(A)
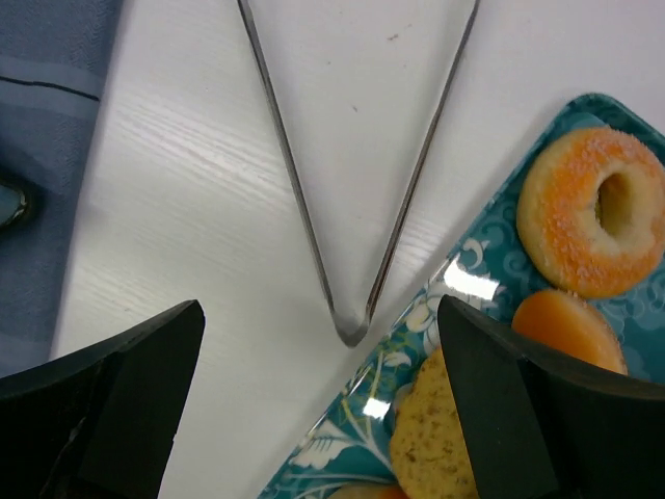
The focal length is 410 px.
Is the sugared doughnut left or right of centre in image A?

Right.

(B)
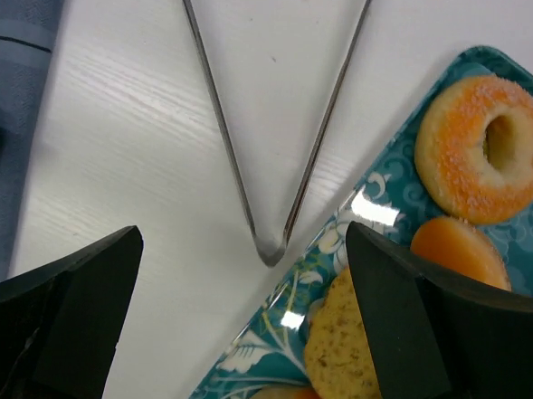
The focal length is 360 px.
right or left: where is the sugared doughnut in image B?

Right.

